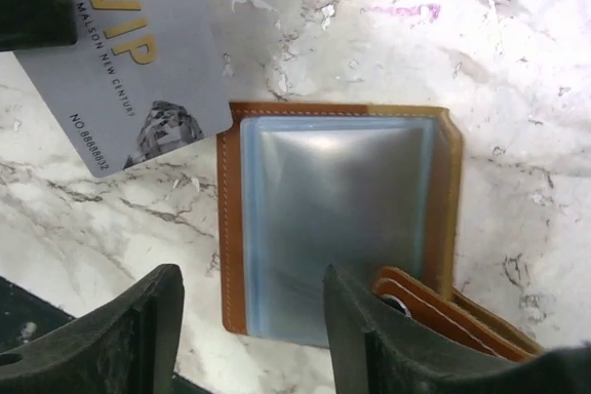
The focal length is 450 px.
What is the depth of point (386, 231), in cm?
17.1
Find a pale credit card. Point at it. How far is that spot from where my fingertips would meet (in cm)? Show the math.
Where the fingertips would meet: at (251, 275), depth ≈ 14.9 cm
Pale credit card: at (129, 87), depth ≈ 13.8 cm
Forward = object depth - fingertip depth = 13.8 - 14.9 = -1.1 cm
Right of the fingertips ≈ -3.8 cm
Down from the fingertips ≈ -6.0 cm
Straight-line distance = √(forward² + right² + down²) = √((-1.1)² + (-3.8)² + (-6.0)²) = 7.2 cm
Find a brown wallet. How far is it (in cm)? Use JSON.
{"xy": [438, 308], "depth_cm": 13.5}
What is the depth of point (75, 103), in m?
0.134
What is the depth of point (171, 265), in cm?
14.7
